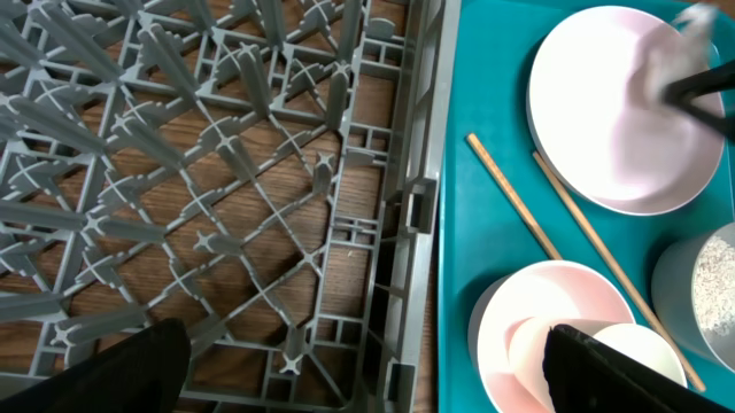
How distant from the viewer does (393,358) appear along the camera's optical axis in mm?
194

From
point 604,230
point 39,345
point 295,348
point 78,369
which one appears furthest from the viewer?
point 604,230

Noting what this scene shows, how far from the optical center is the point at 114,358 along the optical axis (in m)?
0.070

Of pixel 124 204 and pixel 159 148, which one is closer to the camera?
pixel 159 148

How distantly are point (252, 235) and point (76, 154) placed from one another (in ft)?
0.438

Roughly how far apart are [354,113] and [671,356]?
0.261m

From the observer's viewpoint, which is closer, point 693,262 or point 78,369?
point 78,369

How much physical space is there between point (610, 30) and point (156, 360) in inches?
16.18

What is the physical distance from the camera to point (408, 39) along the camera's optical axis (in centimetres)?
29.4

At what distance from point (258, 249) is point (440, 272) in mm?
136

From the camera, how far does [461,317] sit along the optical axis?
290mm

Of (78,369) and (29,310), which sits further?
(29,310)

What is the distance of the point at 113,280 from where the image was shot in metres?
0.243

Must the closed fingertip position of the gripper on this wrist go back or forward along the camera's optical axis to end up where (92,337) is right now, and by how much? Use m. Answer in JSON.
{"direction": "forward", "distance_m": 0.090}

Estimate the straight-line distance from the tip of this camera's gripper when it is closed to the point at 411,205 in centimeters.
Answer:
12.8

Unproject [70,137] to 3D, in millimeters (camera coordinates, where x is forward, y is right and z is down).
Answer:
(222, -179, -43)

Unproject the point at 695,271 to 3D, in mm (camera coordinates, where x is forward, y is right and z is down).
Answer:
(279, 247, 48)

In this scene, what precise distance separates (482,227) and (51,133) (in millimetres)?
294

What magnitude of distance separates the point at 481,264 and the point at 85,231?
0.932 feet

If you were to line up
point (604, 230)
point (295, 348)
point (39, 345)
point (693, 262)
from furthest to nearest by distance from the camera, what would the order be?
point (604, 230), point (693, 262), point (39, 345), point (295, 348)

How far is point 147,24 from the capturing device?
26.8 cm

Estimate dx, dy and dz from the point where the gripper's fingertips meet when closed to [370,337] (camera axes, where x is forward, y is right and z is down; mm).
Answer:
(165, 2, 57)

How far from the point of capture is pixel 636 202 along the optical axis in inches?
12.36

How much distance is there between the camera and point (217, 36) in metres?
0.275

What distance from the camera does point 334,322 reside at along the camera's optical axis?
267 mm

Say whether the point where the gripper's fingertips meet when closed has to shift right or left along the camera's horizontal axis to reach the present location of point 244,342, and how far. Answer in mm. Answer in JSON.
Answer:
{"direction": "left", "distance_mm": 84}

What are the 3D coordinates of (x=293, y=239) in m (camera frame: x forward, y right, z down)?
(0.265, -0.054, 0.022)
